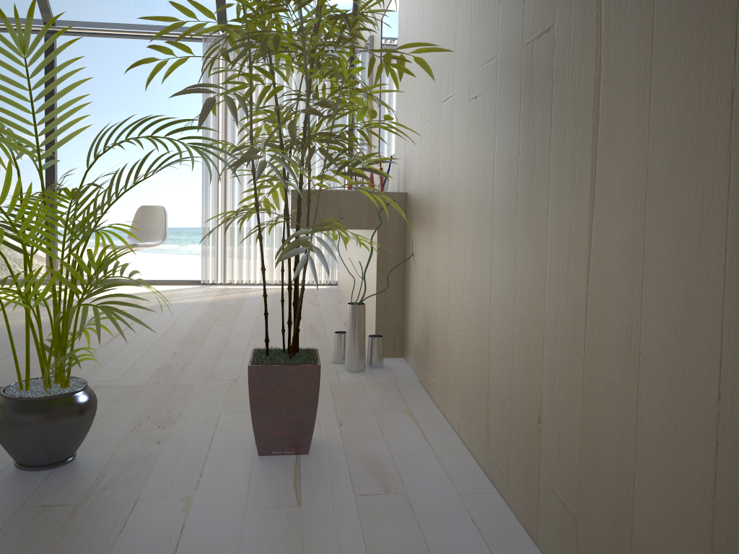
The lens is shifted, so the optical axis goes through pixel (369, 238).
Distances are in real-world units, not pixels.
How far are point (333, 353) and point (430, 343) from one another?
621mm

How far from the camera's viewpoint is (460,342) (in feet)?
6.57

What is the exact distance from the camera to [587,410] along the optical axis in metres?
1.14

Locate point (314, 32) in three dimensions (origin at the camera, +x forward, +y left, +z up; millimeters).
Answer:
(1816, 157, 586)

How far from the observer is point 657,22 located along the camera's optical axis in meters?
0.94

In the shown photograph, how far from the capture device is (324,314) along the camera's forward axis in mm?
4106

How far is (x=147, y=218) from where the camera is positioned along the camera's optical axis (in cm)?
506

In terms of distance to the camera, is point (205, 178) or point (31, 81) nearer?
point (205, 178)

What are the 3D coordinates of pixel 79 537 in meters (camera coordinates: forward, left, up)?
(1.35, 0.61, -0.63)

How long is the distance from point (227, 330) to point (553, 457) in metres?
2.53

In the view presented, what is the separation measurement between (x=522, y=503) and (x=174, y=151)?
48.8 ft

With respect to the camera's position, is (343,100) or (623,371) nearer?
(623,371)

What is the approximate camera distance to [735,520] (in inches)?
30.0

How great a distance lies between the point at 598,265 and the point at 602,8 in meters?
0.44

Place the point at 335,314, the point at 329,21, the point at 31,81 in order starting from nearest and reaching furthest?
the point at 329,21 → the point at 335,314 → the point at 31,81

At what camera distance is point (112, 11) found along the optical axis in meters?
14.6

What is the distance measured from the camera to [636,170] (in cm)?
99

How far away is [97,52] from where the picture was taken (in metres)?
14.5

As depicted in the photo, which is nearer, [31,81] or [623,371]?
[623,371]

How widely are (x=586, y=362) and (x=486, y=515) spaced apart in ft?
1.80

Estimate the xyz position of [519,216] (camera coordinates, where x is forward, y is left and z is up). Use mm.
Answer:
(1497, -351, 53)

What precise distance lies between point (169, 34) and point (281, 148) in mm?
3871

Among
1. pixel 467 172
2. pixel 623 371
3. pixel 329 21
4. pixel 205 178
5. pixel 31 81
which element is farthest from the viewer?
pixel 31 81
